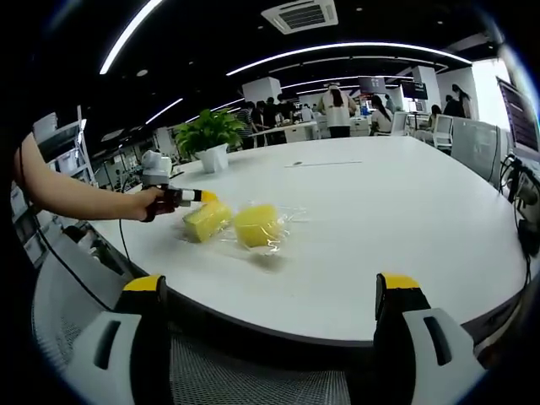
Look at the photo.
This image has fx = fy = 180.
Input: Estimate the camera's range to the surface at <222, 237>. Use centimeters. Use a full sentence.
Output: The depth of the surface at <222, 237> is 33cm.
Input: Not the pixel distance, the real one: how far is the surface at <280, 261> from the surface at <232, 304>? Use centimeters. Use a full sentence.
Output: The surface at <280, 261> and the surface at <232, 304> are 9cm apart.
Input: For this image, determine the depth of the surface at <380, 180>. Use centimeters. Use a full sentence.
Output: The camera's distance to the surface at <380, 180> comes out to 40cm.
Input: Looking at this photo, what's the depth of the surface at <145, 241>? Use centimeters. Use a full sentence.
Output: Relative to the camera, the surface at <145, 241> sits at a depth of 38cm.
Input: Straight-line distance, the surface at <356, 276> to the surface at <222, 237>? Use centimeters. Use a full sentence.
Output: The surface at <356, 276> and the surface at <222, 237> sit about 25cm from each other.
Input: Of the surface at <232, 304> and the surface at <280, 261>, is the latter farther from the camera?
Output: yes
Input: What's the depth of the surface at <393, 242> in this frame? Use centimeters. Use a full sentence.
Output: The camera sees the surface at <393, 242> at a depth of 22cm.
Input: Estimate depth: the surface at <356, 276>. Use centimeters. Use a full sentence.
Output: From the lens, the surface at <356, 276> is about 19cm away.
